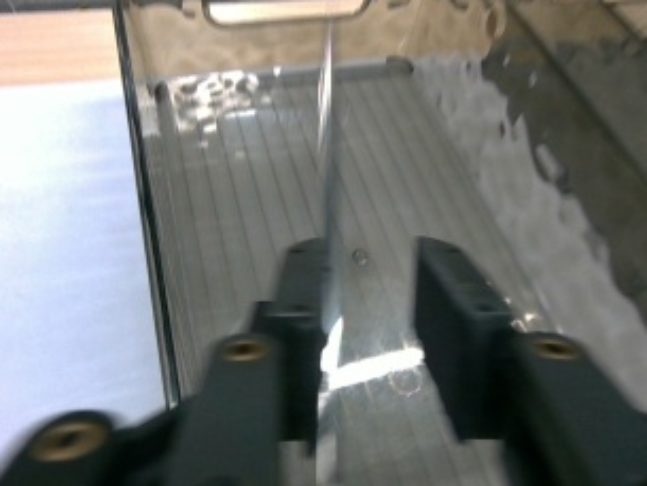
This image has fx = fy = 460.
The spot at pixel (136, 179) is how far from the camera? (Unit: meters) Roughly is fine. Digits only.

0.12

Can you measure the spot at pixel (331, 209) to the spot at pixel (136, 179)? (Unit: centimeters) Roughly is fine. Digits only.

11

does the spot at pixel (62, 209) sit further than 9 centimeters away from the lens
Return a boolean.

True

